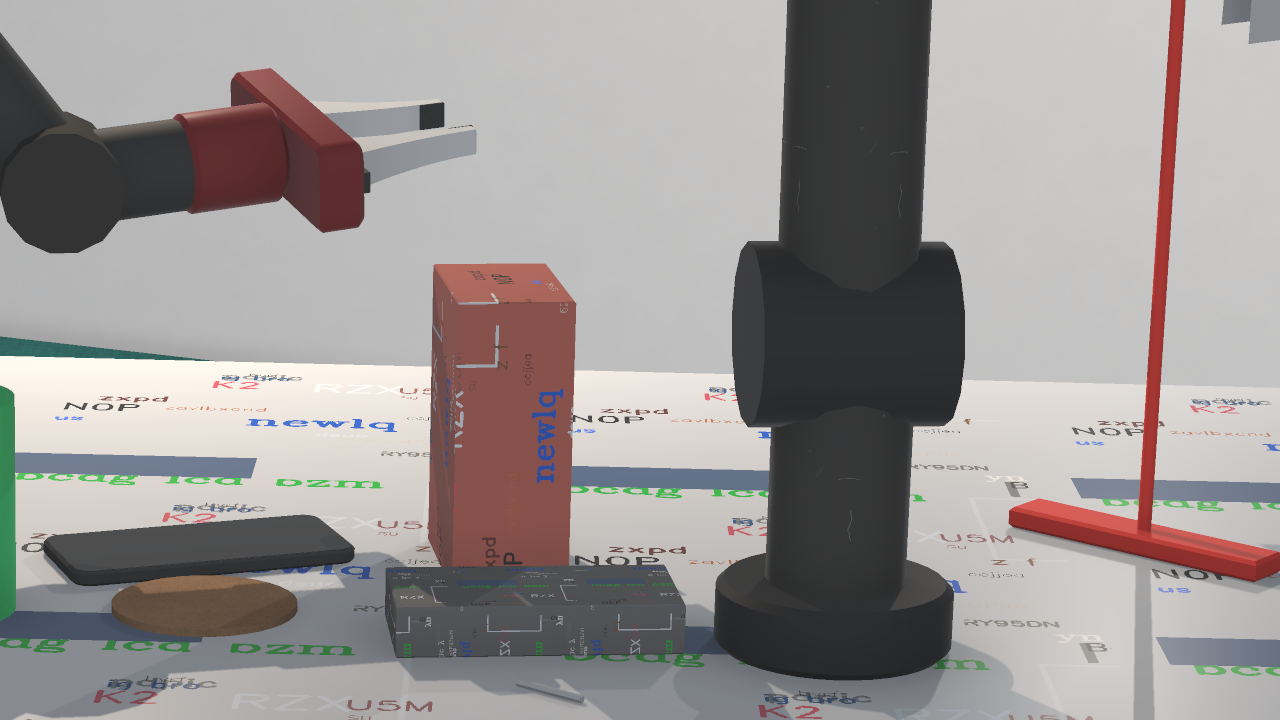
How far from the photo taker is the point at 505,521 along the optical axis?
193.7 centimetres

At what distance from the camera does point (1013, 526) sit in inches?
82.63

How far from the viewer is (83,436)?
223.3 centimetres

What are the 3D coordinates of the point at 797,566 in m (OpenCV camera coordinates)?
(0.078, 0.103, 1.831)

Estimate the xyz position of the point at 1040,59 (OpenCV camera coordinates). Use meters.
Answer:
(0.508, -0.381, 4.661)

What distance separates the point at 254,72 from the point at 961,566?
49.9cm

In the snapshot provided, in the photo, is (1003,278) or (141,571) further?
(1003,278)

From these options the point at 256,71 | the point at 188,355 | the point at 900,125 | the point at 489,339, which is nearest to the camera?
the point at 900,125

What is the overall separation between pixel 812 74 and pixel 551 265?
3.166 metres

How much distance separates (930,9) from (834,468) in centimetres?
23.0

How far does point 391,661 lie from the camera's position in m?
1.822

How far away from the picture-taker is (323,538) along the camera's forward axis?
2.002 m

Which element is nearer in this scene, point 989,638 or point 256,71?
point 989,638

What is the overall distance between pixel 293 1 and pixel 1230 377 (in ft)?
4.459

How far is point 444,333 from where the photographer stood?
6.424 feet

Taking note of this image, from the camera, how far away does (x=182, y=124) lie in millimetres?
2041

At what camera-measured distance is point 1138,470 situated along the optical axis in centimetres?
223.3
